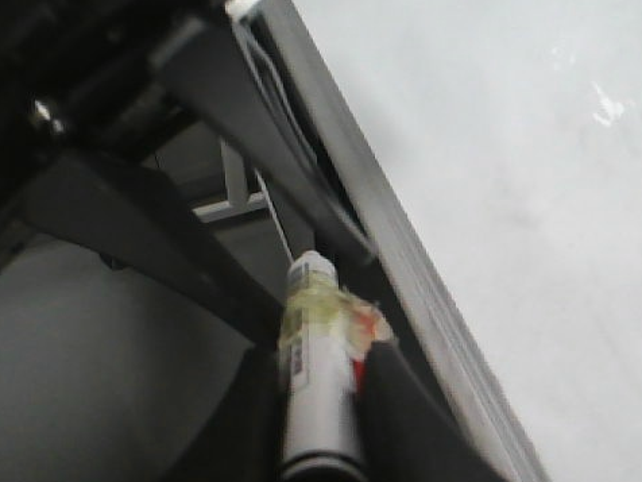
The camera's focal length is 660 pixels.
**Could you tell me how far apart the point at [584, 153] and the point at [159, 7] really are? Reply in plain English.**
My estimate is 15.1 cm.

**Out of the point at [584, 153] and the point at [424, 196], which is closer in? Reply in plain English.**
Closer: the point at [584, 153]

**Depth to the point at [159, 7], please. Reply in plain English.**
Depth: 15.1 cm.

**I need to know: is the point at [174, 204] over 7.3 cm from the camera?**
Yes.

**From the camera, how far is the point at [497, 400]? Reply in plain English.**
23.4 cm.

